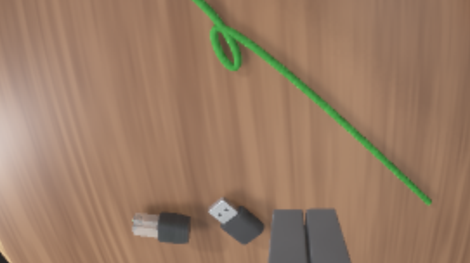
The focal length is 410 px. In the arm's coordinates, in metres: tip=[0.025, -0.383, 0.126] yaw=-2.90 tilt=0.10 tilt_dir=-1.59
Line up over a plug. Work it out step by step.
Plug: at (236, 220)
Spot straight below the gripper: (283, 111)
Error right in the image ≈ -0.025 m
Error up in the image ≈ -0.061 m
Image right, in the arm's axes = (cos(yaw), sin(yaw)) = (cos(-2.90), sin(-2.90)) = (-0.971, -0.239)
Image up, in the arm's axes = (-sin(yaw), cos(yaw)) = (0.239, -0.971)
Move = error right × image right + error up × image up = -0.025 × (-0.971, -0.239) + (-0.061) × (0.239, -0.971) = (0.010, 0.065) m
New position = tip + move = (0.025, -0.383) + (0.010, 0.065) = (0.035, -0.318) m
Distance to move = √(0.010² + 0.065²) = 0.066 m
Lined up before moving (within 0.02 m)? 0.066 ≥ 0.02, so no
